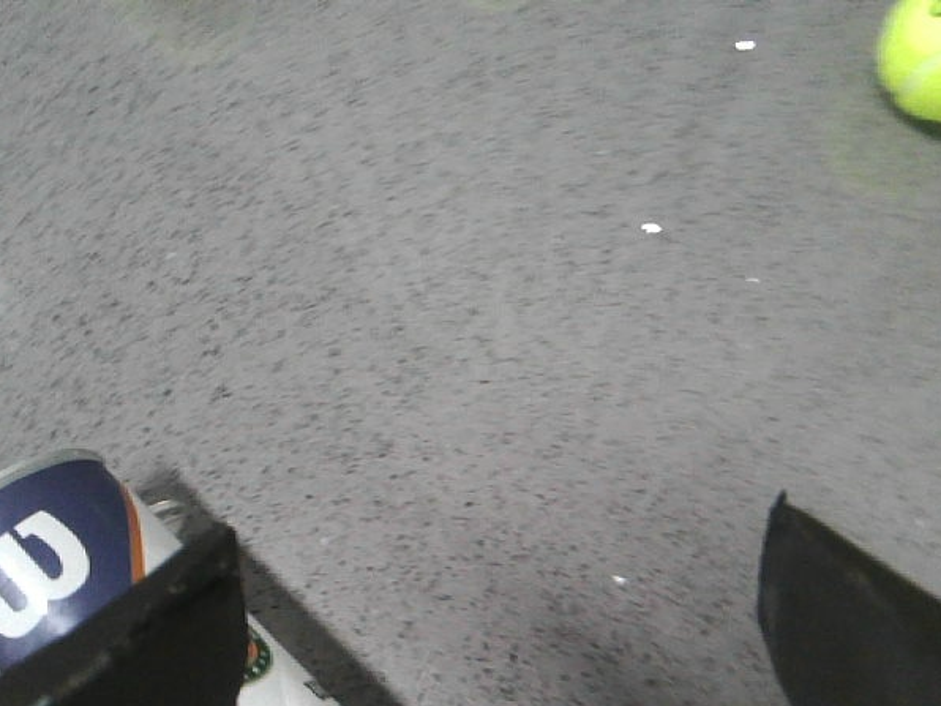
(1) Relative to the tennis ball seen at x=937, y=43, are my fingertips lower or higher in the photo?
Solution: Lower
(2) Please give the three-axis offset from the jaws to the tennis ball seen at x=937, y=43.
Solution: Right: 18.4 centimeters / up: 8.0 centimeters / forward: 26.0 centimeters
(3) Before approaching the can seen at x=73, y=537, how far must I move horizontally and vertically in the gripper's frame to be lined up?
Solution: Left: 12.0 centimeters / down: 5.3 centimeters
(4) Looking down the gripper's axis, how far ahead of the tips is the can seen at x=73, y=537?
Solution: 9.0 centimeters
